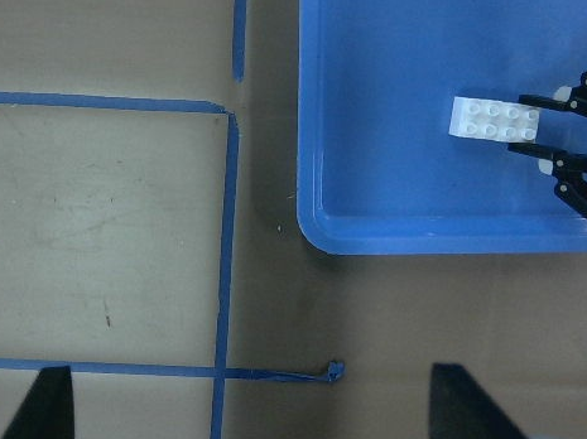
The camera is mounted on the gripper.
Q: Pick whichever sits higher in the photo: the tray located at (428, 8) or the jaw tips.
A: The tray located at (428, 8).
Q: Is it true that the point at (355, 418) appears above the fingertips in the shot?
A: No.
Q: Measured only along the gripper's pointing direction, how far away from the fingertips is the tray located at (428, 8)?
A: 34.0 centimetres.
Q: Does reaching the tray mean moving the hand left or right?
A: Right.
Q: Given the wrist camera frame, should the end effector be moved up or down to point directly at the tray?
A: Up.
